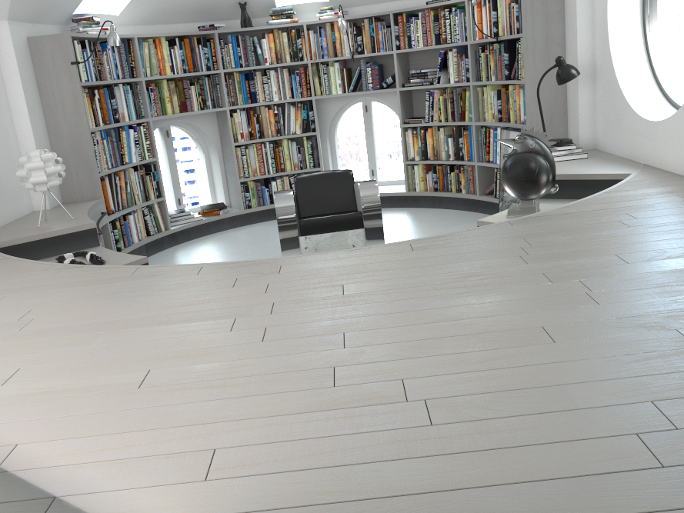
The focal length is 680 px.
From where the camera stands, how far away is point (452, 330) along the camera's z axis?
7.19 ft

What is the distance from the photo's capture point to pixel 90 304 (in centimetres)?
291

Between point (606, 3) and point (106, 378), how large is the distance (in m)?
4.47

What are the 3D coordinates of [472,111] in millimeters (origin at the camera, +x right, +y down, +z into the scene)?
(1259, -1400, 6563)

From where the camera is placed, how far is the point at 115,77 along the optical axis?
20.2 feet

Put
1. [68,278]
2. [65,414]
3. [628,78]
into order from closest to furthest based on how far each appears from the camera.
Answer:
[65,414]
[68,278]
[628,78]

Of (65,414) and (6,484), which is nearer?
(6,484)

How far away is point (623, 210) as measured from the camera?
11.3ft

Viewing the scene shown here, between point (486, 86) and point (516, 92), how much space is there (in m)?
0.65

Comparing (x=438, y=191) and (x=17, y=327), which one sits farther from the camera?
(x=438, y=191)

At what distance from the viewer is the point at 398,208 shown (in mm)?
7479

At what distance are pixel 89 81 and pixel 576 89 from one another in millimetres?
4055

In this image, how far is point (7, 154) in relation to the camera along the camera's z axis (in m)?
5.24

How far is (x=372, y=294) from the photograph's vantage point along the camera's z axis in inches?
103

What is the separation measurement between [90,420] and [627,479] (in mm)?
1355

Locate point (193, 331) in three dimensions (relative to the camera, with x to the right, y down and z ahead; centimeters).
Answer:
(-53, 27, 245)

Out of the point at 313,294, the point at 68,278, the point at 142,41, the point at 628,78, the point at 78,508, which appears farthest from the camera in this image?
the point at 142,41

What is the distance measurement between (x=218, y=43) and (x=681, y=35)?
15865 millimetres

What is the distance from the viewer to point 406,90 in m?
7.24

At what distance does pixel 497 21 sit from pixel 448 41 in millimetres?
672

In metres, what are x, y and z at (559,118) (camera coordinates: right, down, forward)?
(1.83, -1.16, 5.69)

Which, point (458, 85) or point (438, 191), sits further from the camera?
point (438, 191)

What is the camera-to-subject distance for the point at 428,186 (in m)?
7.27
